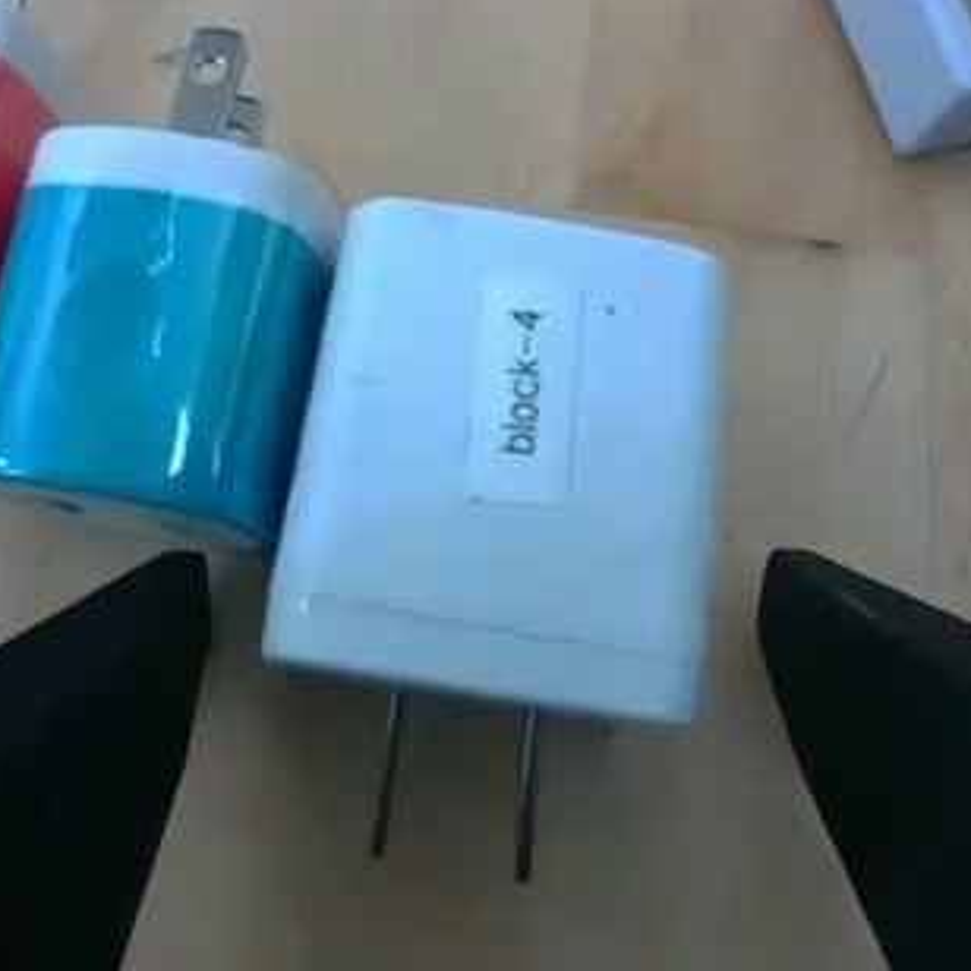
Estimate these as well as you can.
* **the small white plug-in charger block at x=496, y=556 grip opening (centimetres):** 3.6
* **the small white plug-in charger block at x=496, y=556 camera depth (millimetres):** 85
